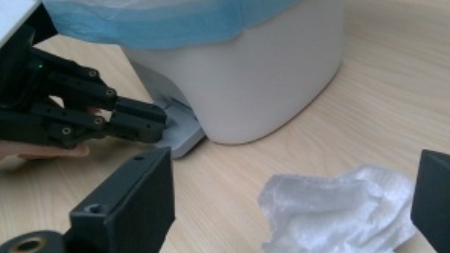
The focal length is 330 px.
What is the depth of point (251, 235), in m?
0.22
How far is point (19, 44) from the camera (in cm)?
22.2
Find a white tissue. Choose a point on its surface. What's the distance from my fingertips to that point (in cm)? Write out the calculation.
Where the fingertips would meet: at (286, 167), depth ≈ 11.2 cm
White tissue: at (338, 218), depth ≈ 17.8 cm
Ahead = object depth - fingertip depth = 17.8 - 11.2 = 6.6 cm
Right of the fingertips ≈ 3.3 cm
Down from the fingertips ≈ 3.3 cm
Distance = sqrt(ahead^2 + right^2 + down^2) = sqrt(6.6^2 + 3.3^2 + 3.3^2) = 8.1 cm
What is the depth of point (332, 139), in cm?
26.5
